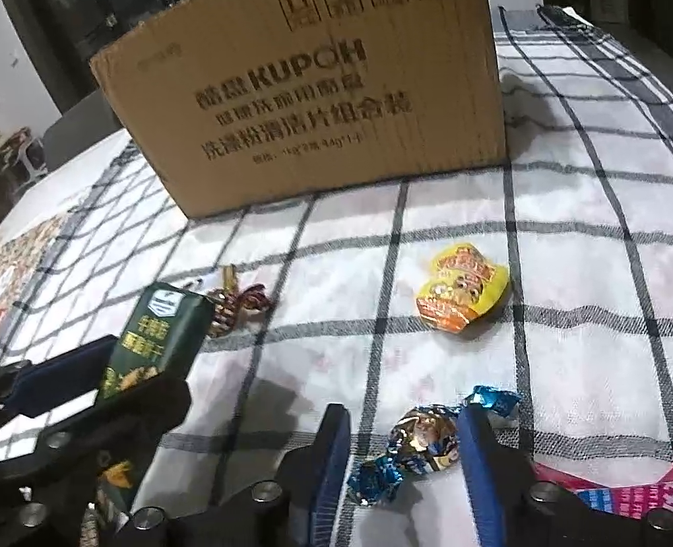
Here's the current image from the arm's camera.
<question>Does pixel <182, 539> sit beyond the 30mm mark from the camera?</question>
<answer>yes</answer>
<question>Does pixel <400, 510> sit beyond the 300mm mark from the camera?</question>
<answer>no</answer>
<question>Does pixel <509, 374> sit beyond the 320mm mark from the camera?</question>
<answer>no</answer>
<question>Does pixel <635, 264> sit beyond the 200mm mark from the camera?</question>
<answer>no</answer>
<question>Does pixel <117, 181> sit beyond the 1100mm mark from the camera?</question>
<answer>no</answer>
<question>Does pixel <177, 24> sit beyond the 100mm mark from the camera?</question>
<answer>yes</answer>
